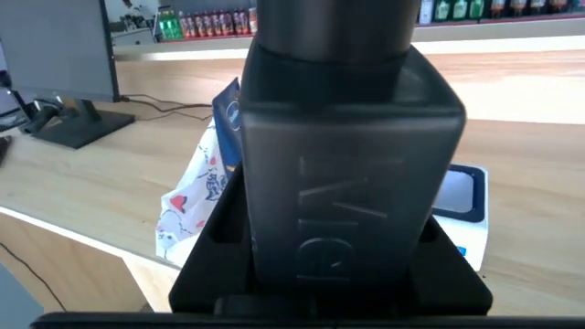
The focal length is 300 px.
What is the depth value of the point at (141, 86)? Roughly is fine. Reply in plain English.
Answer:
Depth: 87 cm.
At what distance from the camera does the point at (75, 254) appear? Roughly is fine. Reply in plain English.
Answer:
It's about 107 cm away.
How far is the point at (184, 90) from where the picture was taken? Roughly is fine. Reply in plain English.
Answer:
Roughly 80 cm from the viewpoint.
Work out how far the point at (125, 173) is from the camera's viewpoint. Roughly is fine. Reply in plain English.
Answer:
The camera is 55 cm from the point at (125, 173).
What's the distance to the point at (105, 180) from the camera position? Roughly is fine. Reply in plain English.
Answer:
53 cm, roughly.
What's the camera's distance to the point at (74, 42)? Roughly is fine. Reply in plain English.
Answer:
Its depth is about 62 cm.
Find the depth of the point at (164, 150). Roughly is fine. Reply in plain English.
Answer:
That's 60 cm.
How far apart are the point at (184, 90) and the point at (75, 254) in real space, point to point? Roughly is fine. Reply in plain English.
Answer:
76 cm
